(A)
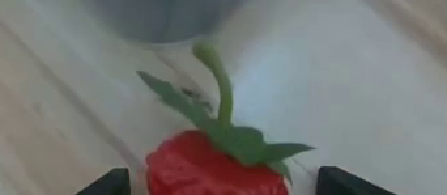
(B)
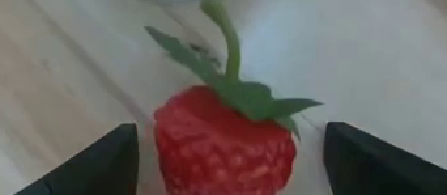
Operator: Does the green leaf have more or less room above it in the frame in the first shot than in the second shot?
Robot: more
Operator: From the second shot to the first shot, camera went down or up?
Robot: up
